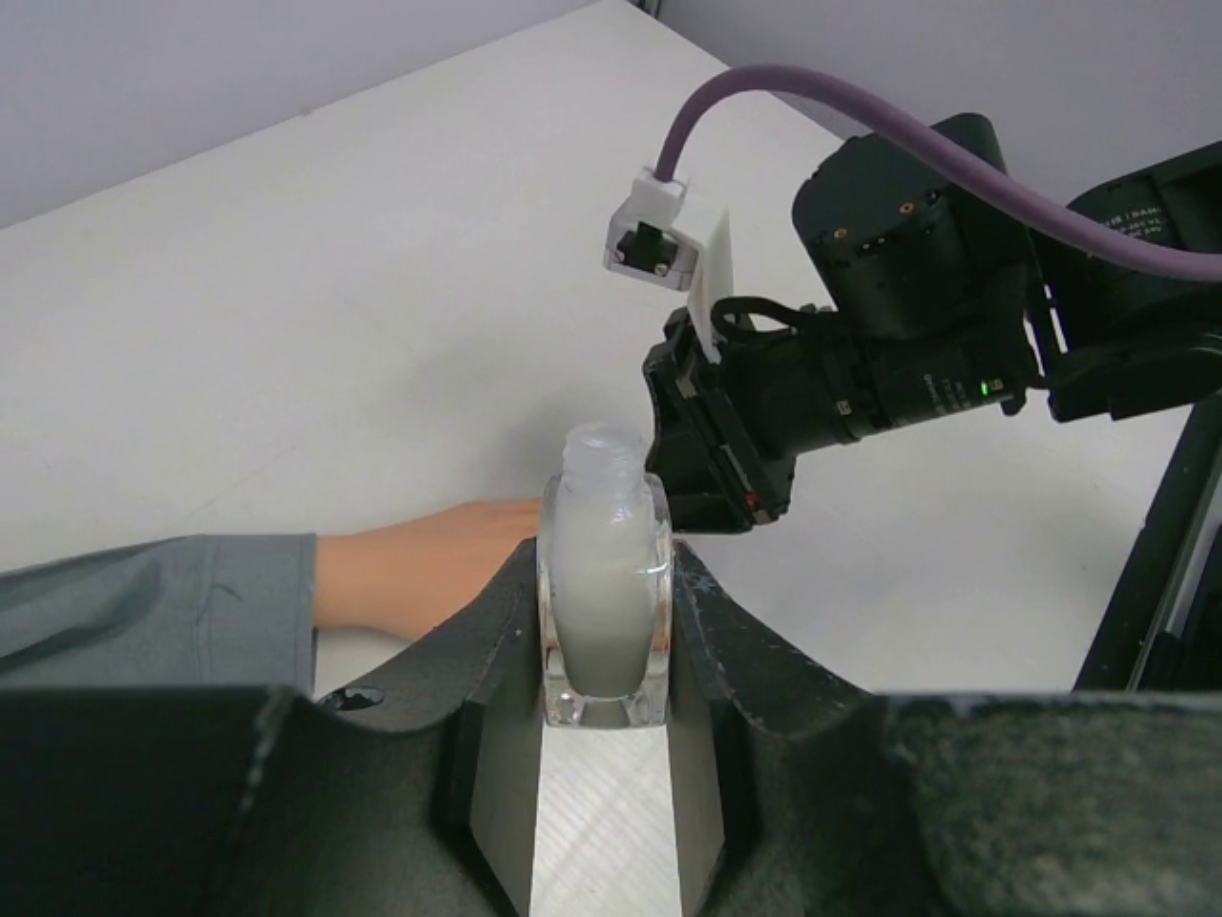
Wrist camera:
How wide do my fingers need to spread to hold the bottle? 2.0cm.
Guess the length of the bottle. 5.0cm.
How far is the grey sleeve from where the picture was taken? 33.2cm.
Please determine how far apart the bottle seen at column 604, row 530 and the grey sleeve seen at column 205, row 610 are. 28.8cm.
